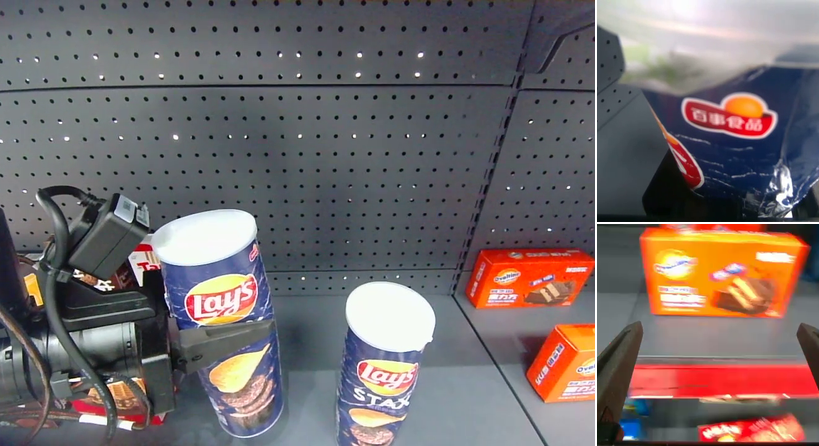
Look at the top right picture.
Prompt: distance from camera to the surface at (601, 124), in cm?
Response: I'd say 33.6 centimeters.

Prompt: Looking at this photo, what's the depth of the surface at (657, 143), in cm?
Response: Somewhere near 31.9 centimeters.

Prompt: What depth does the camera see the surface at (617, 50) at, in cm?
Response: Close to 31.6 centimeters.

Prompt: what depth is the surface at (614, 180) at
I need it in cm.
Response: 28.3 centimeters or so.

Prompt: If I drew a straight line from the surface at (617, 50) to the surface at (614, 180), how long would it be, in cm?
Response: Somewhere around 18.8 centimeters.

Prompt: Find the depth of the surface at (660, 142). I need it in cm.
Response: It's 32.0 centimeters away.

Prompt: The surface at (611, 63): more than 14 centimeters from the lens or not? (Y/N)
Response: Y

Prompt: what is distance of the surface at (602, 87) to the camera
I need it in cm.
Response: The depth is 31.4 centimeters.

